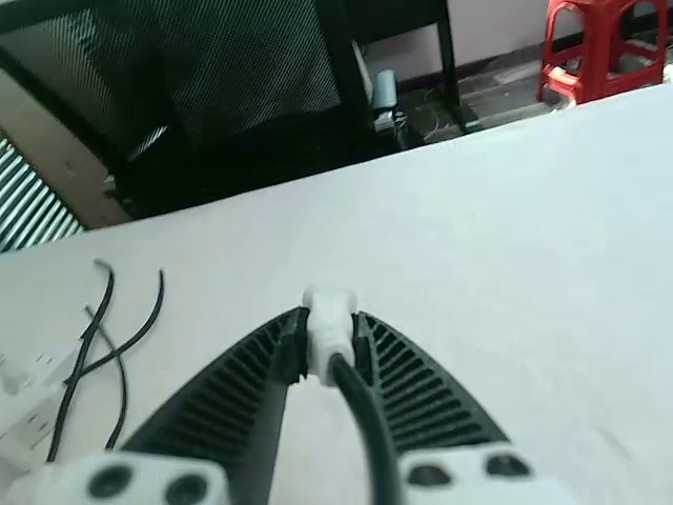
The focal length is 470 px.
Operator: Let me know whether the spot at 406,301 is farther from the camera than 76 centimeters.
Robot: no
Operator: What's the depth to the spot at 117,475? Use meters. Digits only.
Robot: 0.072
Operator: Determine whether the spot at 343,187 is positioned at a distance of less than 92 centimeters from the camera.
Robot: yes
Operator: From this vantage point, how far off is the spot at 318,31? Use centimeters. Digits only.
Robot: 65.8
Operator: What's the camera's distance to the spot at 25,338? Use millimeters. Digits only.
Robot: 389
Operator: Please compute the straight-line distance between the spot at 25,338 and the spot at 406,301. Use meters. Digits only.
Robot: 0.313
